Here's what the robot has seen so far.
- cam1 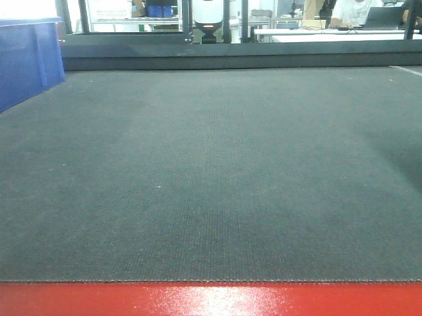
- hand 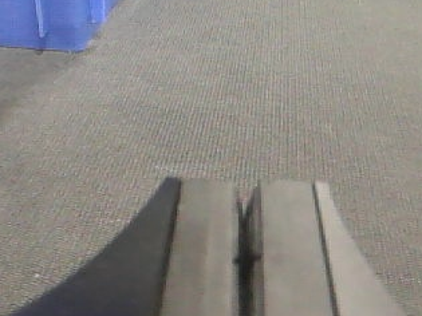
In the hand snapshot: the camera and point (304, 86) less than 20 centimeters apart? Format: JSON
{"value": false}
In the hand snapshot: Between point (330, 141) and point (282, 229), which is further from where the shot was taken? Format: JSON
{"value": "point (330, 141)"}
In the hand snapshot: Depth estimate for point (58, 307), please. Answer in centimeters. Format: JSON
{"value_cm": 8.0}
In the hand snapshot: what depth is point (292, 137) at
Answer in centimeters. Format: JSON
{"value_cm": 38.8}
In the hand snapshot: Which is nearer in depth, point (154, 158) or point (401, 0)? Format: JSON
{"value": "point (154, 158)"}
